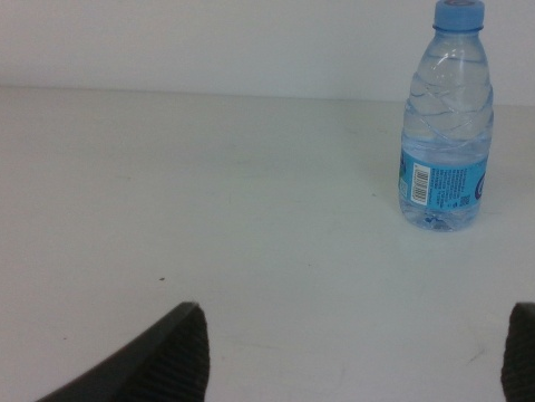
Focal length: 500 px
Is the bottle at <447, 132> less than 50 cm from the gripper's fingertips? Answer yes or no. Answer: yes
